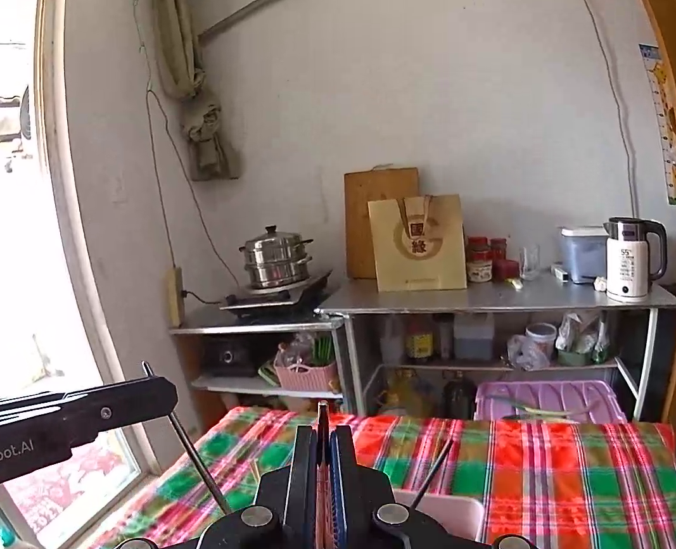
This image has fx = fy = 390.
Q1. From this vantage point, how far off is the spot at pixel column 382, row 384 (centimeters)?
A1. Estimated at 157.1 centimeters.

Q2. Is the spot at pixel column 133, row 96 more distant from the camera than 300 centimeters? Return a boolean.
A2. false

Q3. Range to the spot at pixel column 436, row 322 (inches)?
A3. Approximately 58.0 inches.

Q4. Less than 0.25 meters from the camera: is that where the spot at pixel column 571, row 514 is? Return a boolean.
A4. false

